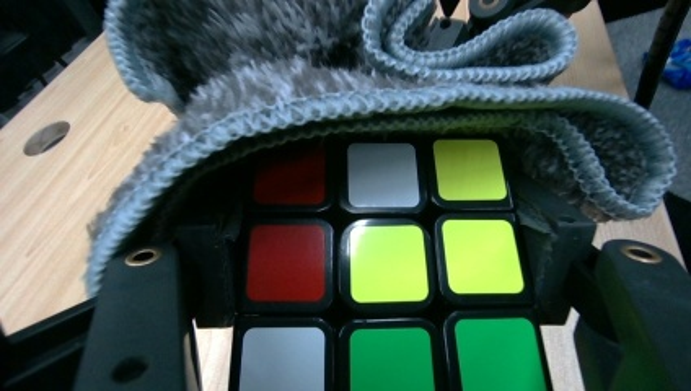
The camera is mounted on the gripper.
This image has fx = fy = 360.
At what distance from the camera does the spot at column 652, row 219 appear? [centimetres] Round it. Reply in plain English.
Somewhere near 19 cm.
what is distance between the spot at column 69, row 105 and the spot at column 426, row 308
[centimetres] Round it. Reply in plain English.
Roughly 48 cm in a straight line.
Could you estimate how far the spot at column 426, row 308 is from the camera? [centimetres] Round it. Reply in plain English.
About 7 cm from the camera.
